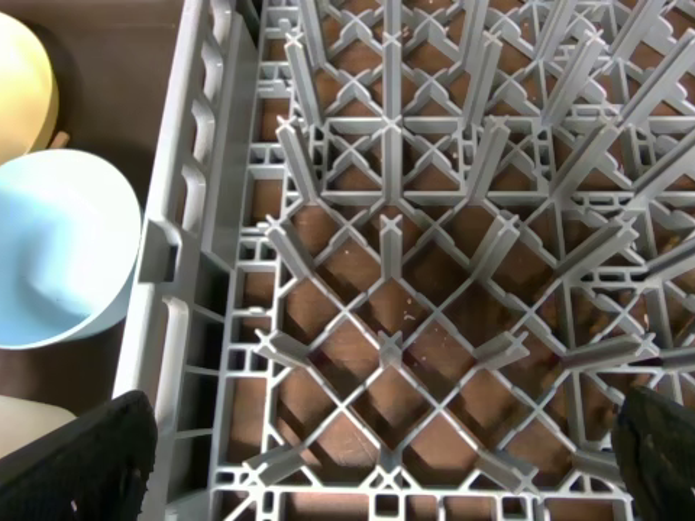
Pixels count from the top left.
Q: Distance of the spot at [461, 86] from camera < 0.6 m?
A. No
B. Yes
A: B
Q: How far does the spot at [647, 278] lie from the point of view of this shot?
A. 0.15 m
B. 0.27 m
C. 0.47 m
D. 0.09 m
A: B
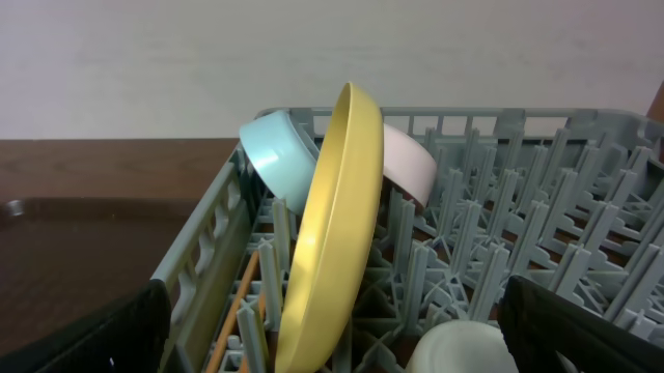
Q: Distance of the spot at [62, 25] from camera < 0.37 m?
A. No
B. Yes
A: A
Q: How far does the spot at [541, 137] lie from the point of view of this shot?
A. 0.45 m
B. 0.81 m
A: A
